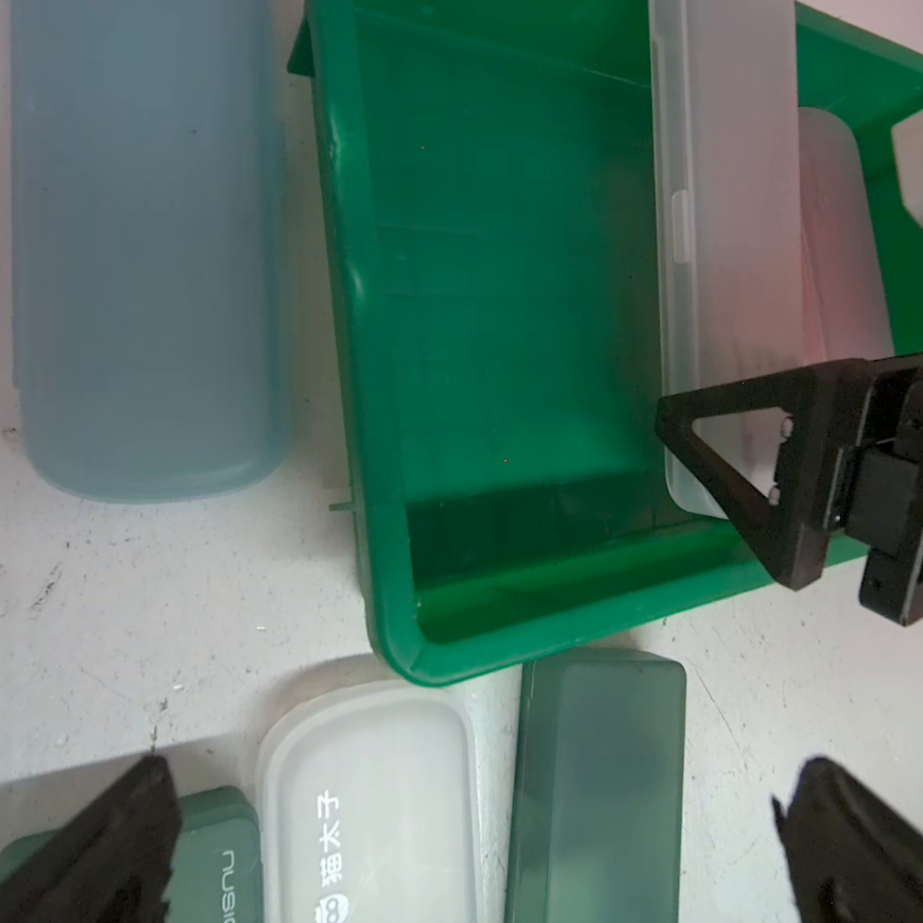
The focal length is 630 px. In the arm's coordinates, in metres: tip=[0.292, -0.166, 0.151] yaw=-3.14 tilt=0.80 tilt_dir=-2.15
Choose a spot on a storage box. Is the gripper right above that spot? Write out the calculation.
Storage box: at (384, 368)
Spot straight below the gripper: (276, 662)
Error right in the image ≈ 0.013 m
Error up in the image ≈ 0.082 m
Image right, in the arm's axes = (cos(yaw), sin(yaw)) = (cos(-3.14), sin(-3.14)) = (-1.000, -0.002)
Image up, in the arm's axes = (-sin(yaw), cos(yaw)) = (0.002, -1.000)
Move = error right · image right + error up · image up = 0.013 · (-1.000, -0.002) + 0.082 · (0.002, -1.000) = (-0.013, -0.082) m
Target = tip + move = (0.292, -0.166) + (-0.013, -0.082) = (0.279, -0.248) m
Length of the move = √((-0.013)² + (-0.082)²) = 0.083 m
Lined up (within 0.02 m)? 0.083 ≥ 0.02, so no
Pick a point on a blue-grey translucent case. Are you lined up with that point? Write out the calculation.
Blue-grey translucent case: at (149, 221)
Spot straight below the gripper: (276, 662)
Error right in the image ≈ -0.049 m
Error up in the image ≈ 0.128 m
Image right, in the arm's axes = (cos(yaw), sin(yaw)) = (cos(-3.14), sin(-3.14)) = (-1.000, -0.002)
Image up, in the arm's axes = (-sin(yaw), cos(yaw)) = (0.002, -1.000)
Move = error right · image right + error up · image up = -0.049 · (-1.000, -0.002) + 0.128 · (0.002, -1.000) = (0.049, -0.128) m
Target = tip + move = (0.292, -0.166) + (0.049, -0.128) = (0.341, -0.294) m
Length of the move = √(0.049² + (-0.128)²) = 0.137 m
Lined up (within 0.02 m)? 0.137 ≥ 0.02, so no
